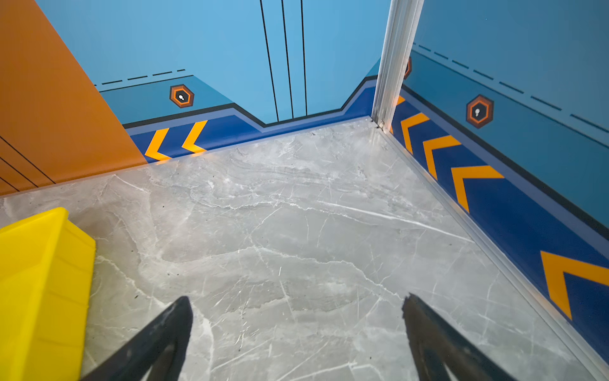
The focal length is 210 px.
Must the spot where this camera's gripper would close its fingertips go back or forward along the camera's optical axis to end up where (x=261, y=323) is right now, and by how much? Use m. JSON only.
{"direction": "forward", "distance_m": 0.164}

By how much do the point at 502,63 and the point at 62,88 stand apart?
70.5 cm

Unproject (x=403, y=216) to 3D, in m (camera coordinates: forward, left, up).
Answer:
(0.340, -0.169, -0.049)

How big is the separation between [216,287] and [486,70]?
1.576 feet

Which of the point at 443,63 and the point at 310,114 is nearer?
the point at 443,63

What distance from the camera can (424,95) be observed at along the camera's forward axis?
1.414 ft

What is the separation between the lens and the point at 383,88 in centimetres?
51.0

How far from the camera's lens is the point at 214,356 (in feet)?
0.788

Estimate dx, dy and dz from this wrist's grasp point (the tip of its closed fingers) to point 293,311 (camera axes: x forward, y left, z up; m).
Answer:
(0.169, 0.004, -0.097)

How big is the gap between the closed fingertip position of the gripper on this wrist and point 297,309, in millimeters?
196

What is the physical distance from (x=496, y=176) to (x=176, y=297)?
1.622 ft

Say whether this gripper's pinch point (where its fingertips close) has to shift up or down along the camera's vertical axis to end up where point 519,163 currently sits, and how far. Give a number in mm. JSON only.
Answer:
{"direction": "up", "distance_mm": 77}

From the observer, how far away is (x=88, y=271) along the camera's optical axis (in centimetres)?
30.7

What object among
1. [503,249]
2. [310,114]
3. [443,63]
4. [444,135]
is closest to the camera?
[503,249]

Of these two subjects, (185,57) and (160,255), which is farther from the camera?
(185,57)

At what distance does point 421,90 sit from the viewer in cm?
43.5

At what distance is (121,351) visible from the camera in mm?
65

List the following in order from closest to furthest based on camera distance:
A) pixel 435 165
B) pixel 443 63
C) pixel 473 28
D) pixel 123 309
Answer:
pixel 123 309, pixel 473 28, pixel 443 63, pixel 435 165

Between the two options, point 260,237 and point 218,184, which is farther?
point 218,184

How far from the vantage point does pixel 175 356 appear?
83 millimetres

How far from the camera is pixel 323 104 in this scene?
526 millimetres

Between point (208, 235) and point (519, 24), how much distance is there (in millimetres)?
501

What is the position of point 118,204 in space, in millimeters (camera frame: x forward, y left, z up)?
(403, 337, -36)

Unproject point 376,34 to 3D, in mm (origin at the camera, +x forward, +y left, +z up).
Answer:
(451, -168, 295)

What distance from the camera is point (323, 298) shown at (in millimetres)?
270

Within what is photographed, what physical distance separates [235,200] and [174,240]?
0.111 m

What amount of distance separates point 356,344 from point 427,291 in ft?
0.359
